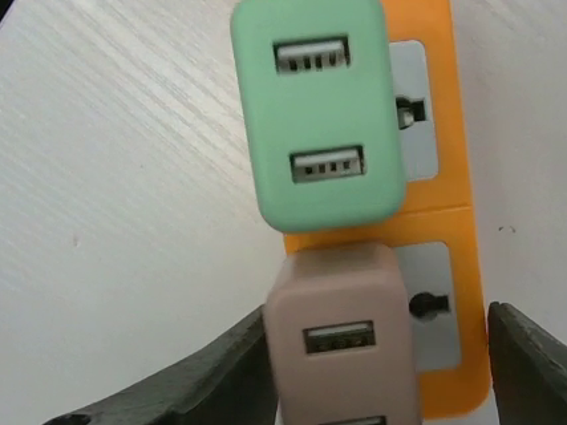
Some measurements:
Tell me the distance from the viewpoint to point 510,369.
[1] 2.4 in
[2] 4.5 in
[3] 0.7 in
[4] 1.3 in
[2] 4.5 in
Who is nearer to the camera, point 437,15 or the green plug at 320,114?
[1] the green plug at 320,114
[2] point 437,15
[1] the green plug at 320,114
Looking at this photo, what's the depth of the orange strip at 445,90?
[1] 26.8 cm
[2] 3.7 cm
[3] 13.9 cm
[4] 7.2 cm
[3] 13.9 cm
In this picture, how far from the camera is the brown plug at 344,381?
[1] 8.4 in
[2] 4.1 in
[2] 4.1 in
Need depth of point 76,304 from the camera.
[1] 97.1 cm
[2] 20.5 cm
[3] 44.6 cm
[2] 20.5 cm
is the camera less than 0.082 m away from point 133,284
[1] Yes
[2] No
[2] No
